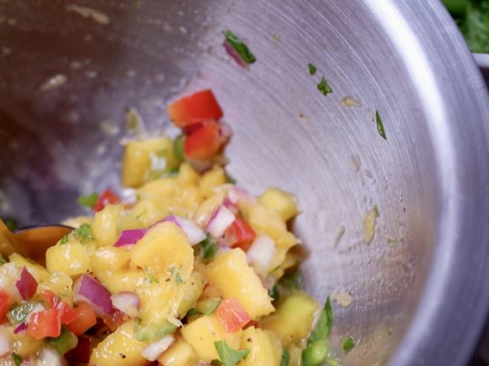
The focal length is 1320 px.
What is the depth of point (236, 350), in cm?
29.5
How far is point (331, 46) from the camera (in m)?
0.297
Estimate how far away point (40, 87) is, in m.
0.342
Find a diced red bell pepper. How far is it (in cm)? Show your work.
Location: (194, 108)
Opposite edges: (168, 113), (218, 104)
Span in pixels = sqrt((218 - 168)^2 + (113 - 104)^2) = 51 px
Actual span: about 1.3 cm
Distance = focal length * actual span / span in pixels = 1320 * 1.3 / 51 = 33.6 cm
